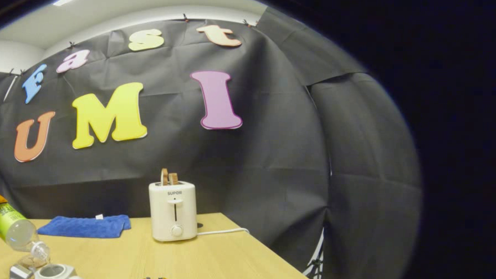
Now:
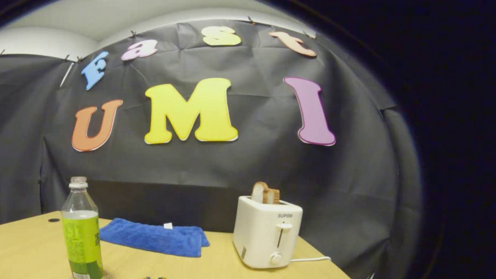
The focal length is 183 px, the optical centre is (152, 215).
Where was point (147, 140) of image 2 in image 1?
[74, 145]
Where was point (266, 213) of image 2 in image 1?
[158, 192]
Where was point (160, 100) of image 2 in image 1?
[84, 109]
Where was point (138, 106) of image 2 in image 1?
[67, 115]
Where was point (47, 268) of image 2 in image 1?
[4, 258]
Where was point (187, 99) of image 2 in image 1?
[105, 105]
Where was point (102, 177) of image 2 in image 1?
[41, 182]
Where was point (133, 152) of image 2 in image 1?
[64, 157]
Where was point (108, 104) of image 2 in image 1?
[43, 115]
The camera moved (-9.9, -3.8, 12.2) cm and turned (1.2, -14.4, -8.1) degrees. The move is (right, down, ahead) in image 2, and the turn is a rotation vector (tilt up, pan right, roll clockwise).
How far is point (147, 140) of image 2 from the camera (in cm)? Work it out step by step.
In image 1: (74, 145)
Lens distortion: too large to triangulate
Depth ≈ 72.7 cm
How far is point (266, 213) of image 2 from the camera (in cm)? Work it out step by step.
In image 1: (158, 192)
Lens distortion: too large to triangulate
Depth ≈ 33.9 cm
